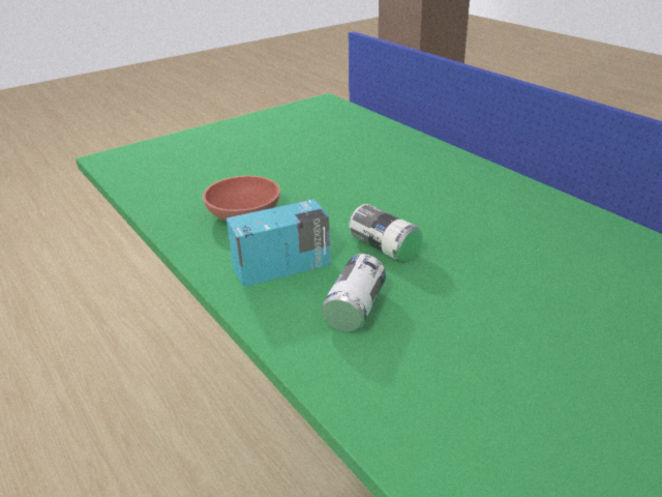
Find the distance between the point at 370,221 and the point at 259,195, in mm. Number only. 287
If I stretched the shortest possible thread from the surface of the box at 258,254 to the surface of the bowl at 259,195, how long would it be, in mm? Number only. 94
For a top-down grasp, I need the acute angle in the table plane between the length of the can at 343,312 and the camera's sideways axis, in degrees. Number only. 70
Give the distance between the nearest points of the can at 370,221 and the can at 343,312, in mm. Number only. 67
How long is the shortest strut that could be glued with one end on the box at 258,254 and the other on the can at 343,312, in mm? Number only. 64
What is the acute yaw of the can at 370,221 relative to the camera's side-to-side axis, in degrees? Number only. 47
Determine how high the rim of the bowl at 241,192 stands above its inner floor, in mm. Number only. 45
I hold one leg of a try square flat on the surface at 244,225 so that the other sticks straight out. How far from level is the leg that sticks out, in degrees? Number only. 90
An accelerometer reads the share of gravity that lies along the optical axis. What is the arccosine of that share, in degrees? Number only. 58
